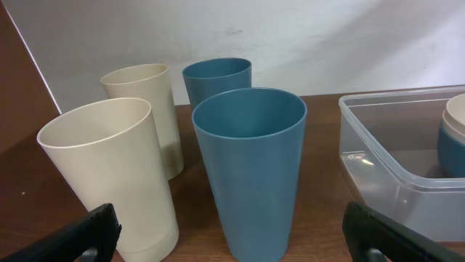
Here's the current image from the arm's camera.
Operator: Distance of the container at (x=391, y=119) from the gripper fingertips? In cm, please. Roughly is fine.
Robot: 36 cm
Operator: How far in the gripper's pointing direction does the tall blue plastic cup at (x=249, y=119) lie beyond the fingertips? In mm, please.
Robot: 150 mm
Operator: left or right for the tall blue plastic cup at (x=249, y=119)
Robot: right
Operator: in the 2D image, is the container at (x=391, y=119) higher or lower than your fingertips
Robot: higher
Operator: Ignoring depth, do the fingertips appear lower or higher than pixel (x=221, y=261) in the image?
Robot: higher
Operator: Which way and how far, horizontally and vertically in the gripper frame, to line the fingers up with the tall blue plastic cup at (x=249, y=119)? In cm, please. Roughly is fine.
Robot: right by 2 cm and down by 2 cm
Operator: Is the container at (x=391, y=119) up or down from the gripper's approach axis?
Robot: down
